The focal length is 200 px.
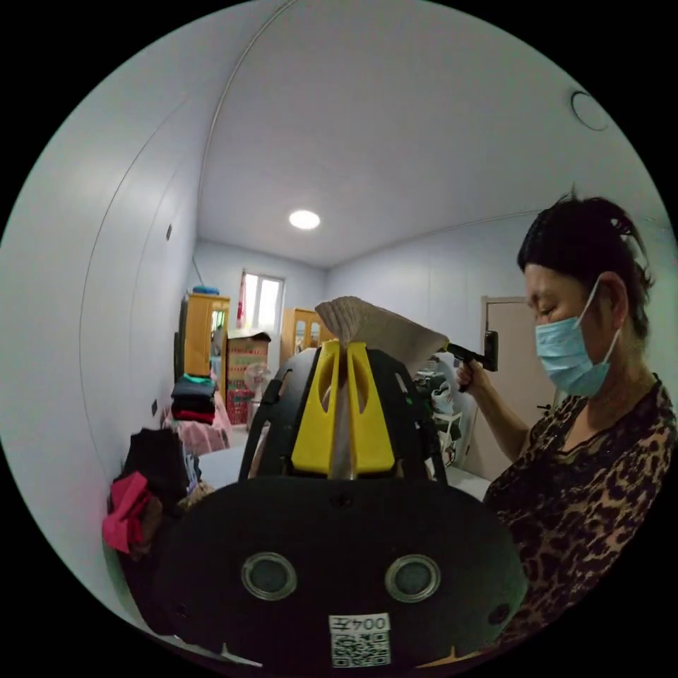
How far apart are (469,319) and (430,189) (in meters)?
1.721

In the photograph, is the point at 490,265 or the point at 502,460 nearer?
the point at 502,460

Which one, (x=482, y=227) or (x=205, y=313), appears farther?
(x=205, y=313)

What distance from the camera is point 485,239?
6.876ft

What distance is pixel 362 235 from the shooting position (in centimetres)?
311.9

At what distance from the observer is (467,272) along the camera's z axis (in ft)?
7.601

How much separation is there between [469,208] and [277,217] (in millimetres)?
2760

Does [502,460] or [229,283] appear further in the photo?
[229,283]

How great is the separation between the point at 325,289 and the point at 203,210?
10.172 ft

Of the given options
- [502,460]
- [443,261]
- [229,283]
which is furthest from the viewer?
[229,283]

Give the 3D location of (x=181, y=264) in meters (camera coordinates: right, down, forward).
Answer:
(-2.143, -1.074, 2.038)

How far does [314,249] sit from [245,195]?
1.865 metres

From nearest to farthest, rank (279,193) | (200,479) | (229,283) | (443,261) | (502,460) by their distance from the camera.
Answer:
1. (200,479)
2. (502,460)
3. (279,193)
4. (443,261)
5. (229,283)

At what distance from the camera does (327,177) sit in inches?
71.58

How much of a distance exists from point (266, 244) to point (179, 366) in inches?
104.74

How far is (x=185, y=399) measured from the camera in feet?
4.920

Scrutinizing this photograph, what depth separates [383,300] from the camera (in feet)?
11.060

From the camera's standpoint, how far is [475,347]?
2219 millimetres

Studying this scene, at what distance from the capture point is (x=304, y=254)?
3926 millimetres

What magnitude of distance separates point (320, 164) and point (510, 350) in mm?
3052

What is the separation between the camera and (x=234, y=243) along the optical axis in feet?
10.687

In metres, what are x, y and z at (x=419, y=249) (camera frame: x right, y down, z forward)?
(1.287, -1.547, 2.900)

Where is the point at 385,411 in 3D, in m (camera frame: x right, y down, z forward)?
(0.018, 0.027, 0.078)
